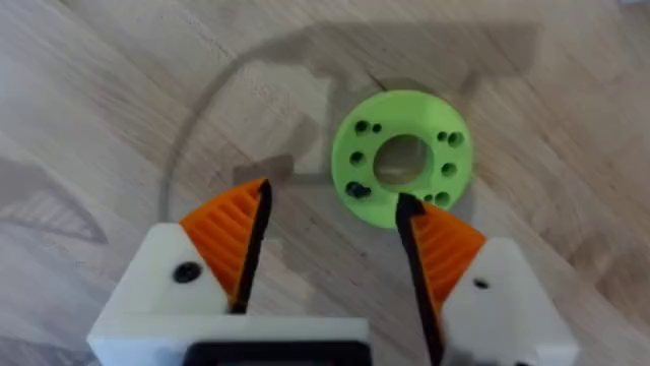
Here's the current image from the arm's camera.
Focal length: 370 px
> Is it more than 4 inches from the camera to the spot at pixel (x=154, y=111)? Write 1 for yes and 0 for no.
1
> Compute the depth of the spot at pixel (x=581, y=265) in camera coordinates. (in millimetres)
273
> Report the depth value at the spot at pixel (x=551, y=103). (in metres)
0.239
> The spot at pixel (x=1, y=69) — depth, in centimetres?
22.7
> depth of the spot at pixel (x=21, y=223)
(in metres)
0.255
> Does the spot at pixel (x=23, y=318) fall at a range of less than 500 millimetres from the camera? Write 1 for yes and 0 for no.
1
